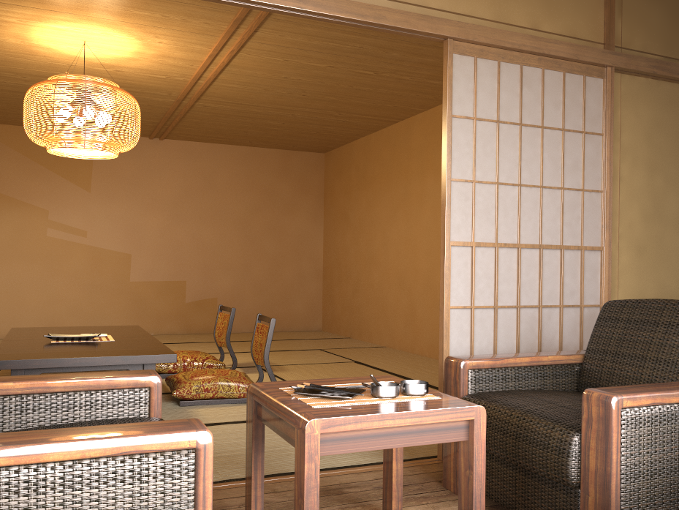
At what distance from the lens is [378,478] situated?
8.82ft

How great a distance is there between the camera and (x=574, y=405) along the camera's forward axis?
2.25 meters

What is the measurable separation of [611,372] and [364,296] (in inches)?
212

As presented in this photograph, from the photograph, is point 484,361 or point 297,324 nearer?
point 484,361

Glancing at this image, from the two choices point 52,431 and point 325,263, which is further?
point 325,263

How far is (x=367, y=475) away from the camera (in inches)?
108

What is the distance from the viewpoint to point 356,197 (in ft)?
26.8

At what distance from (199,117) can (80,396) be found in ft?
18.1

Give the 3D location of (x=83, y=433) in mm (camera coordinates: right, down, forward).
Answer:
(-525, 366, 1317)

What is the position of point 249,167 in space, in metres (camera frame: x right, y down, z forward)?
(-1.21, -1.17, 8.73)

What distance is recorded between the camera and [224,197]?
8.59 m

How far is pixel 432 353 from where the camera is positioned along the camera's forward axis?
6.43 metres

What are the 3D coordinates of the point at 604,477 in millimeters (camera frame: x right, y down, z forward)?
(755, 634, 1843)

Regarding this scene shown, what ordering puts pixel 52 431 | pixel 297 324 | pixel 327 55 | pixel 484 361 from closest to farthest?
pixel 52 431 < pixel 484 361 < pixel 327 55 < pixel 297 324

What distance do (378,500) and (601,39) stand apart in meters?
2.60

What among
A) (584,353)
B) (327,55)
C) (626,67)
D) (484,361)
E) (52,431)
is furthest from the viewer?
(327,55)

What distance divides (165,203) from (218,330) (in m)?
3.24

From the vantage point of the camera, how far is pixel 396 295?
714 centimetres

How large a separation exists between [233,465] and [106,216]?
19.2 feet

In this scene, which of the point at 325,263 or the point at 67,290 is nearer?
the point at 67,290

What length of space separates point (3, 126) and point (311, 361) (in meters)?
4.68

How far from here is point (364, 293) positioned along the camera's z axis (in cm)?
788

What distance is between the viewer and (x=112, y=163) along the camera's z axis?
8.03 meters
